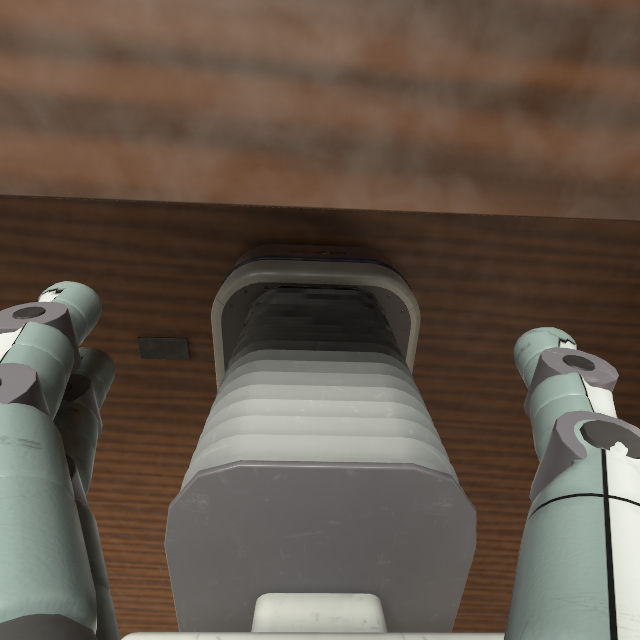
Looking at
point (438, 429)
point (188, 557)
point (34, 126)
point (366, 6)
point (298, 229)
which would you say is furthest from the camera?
point (438, 429)

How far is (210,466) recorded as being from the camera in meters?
0.369

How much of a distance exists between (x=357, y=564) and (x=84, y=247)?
40.50 inches

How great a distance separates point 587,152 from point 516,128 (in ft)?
0.184

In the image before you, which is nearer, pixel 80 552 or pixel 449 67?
pixel 80 552

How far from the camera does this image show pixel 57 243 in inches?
40.85

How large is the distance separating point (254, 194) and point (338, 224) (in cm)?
76.8

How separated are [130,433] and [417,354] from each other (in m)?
0.992

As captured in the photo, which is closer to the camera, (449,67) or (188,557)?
(449,67)

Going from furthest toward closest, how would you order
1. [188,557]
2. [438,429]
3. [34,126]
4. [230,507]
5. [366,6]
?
1. [438,429]
2. [188,557]
3. [230,507]
4. [34,126]
5. [366,6]

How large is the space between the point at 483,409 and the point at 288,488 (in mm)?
1108

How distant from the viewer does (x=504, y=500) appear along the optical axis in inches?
58.62

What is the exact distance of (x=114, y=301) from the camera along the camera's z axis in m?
1.112

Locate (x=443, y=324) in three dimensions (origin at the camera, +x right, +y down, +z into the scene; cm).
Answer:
(36.9, 1.3, 116.1)

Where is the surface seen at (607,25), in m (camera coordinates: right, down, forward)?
(0.180, -0.185, 0.244)

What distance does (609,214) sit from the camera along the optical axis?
0.294m

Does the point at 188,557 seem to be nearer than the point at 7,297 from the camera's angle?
Yes

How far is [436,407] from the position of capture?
1293 mm

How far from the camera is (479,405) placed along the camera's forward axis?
1292 mm

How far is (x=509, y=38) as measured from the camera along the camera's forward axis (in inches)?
9.68

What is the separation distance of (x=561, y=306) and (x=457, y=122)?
3.526 ft

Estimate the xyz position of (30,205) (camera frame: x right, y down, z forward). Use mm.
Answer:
(-741, -293, 995)

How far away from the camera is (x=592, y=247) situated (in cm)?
106.7
